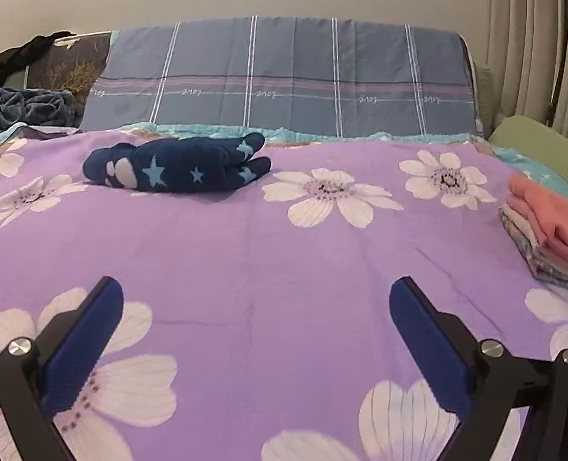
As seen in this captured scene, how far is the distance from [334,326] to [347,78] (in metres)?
0.999

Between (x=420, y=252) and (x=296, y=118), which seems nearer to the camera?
(x=420, y=252)

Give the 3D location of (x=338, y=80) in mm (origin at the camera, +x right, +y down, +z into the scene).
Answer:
(200, -521, 1067)

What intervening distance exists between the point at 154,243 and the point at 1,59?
1.524m

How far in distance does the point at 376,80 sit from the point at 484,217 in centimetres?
73.4

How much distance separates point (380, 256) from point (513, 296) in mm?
181

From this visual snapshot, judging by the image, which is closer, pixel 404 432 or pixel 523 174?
pixel 404 432

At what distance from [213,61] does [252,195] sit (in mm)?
761

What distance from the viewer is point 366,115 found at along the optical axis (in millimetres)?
1062

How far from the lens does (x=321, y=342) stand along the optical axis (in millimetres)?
301

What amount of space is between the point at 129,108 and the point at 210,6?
58.8 cm

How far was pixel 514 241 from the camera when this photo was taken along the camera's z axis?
0.438 metres

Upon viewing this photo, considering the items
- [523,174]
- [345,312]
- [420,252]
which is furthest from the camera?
[523,174]

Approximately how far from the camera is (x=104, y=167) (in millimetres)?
587

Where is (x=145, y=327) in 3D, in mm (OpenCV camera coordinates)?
(-136, 101, 302)

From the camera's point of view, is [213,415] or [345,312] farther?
[345,312]

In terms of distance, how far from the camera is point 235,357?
0.933ft

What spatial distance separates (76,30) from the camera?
110.5cm

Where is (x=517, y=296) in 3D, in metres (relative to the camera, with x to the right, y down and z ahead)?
(0.277, 0.088, 0.313)

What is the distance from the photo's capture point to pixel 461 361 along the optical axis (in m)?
0.070

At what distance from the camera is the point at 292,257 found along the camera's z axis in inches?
15.88

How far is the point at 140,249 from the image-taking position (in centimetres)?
40.4

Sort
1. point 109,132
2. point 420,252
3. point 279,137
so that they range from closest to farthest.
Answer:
point 420,252, point 109,132, point 279,137
